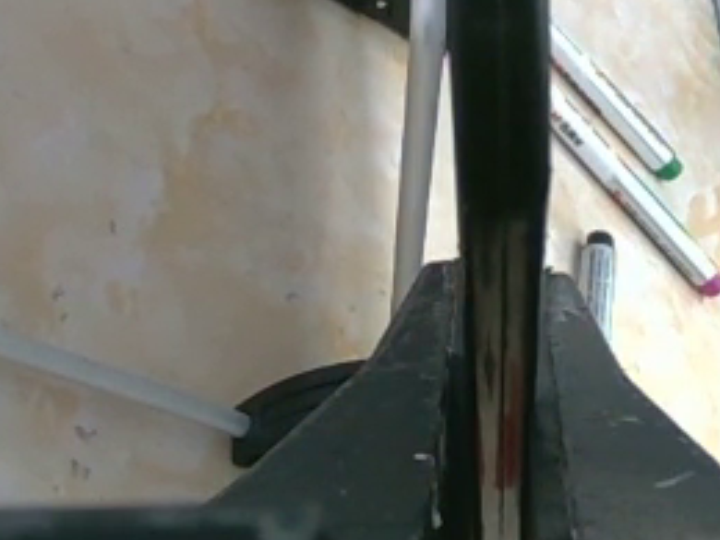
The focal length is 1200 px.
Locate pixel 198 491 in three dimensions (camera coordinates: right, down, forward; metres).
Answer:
(-0.030, 0.042, 0.243)

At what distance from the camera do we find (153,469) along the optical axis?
9.41 inches

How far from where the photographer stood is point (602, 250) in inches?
14.78

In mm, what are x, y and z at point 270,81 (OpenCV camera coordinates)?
(-23, -50, 314)

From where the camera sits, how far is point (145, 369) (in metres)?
0.248

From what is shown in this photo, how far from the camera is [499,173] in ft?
0.243

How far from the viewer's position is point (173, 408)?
0.812 feet

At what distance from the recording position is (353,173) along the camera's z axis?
12.61 inches

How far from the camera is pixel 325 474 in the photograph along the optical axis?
82 mm

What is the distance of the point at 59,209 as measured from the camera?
0.251 m

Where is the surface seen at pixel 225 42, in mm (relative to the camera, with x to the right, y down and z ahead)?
(-34, -59, 309)

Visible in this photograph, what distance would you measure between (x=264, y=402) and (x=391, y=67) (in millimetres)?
132

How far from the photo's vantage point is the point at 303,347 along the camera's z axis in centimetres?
28.0
